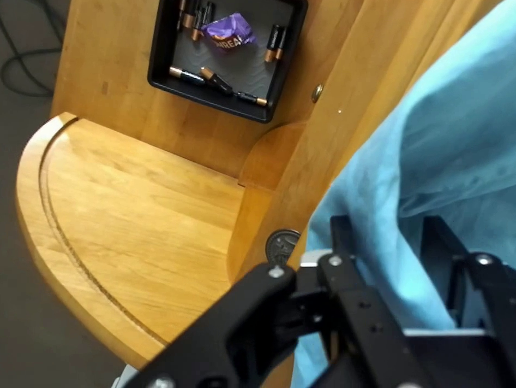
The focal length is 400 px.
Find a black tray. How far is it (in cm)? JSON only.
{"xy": [210, 101], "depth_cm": 56.2}
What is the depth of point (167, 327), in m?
0.349
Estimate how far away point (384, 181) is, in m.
0.138
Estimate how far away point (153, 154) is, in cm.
60.0
